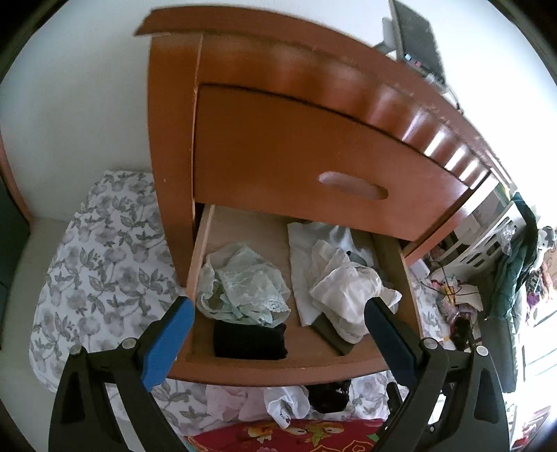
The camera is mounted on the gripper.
depth from camera for pixel (234, 400)
Measure in centimeters.
around 31.2 cm
does pixel (148, 267) sit further than 30 cm away from the lens
(yes/no)
yes
Pixel (254, 236) or pixel (270, 147), farther from camera?
pixel (254, 236)
How far is pixel (356, 157) from me, looking through this camera in centimeters?
around 20.1 cm
Measure how far pixel (254, 236) and pixel (234, 400) are from each other. Measure in centimeters.
around 31.5 cm
What's the distance from my viewpoint to pixel (264, 99) in centimeters?
around 15.2 cm
Camera distance of pixel (402, 95) in centimeters?
around 13.1 cm
